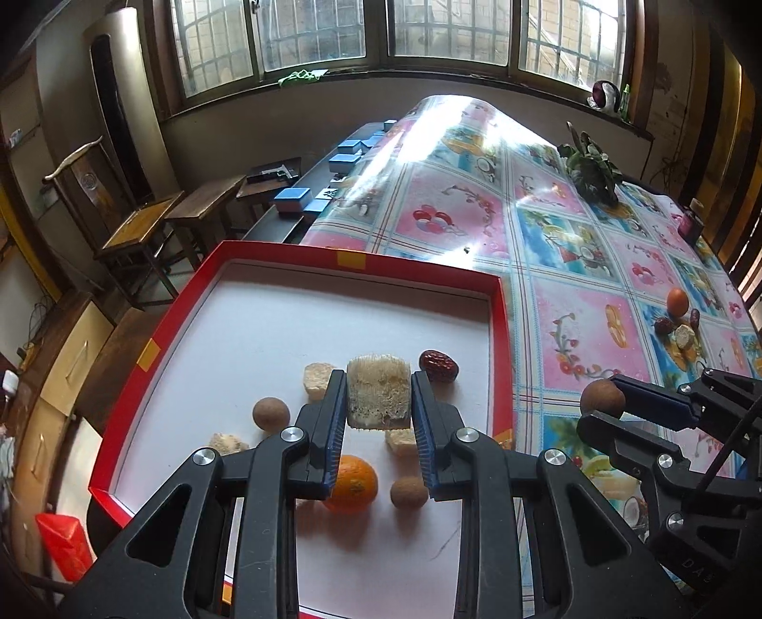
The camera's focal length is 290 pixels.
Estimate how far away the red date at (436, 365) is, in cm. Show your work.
Actual size ~ 2.9 cm
Opposite edges: (423, 352), (453, 382)
Apparent size = sqrt((453 - 423)**2 + (382 - 352)**2) = 42 px
Depth = focal length * actual size / apparent size = 290 * 2.9 / 42 = 20.0 cm
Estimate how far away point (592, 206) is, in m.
0.379
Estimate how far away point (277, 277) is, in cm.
26.0
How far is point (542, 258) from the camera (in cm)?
28.7
